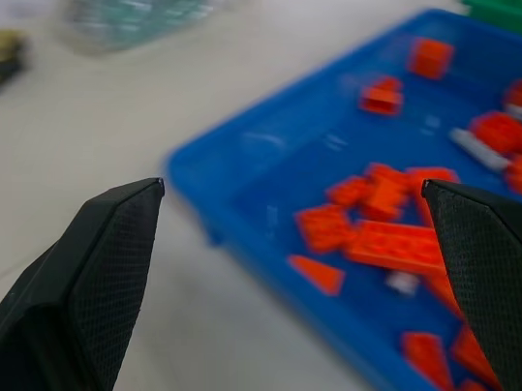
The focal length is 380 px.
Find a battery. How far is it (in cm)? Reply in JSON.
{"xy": [478, 149], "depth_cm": 31.4}
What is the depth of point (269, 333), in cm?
20.8
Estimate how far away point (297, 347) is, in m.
0.203
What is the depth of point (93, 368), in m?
0.062
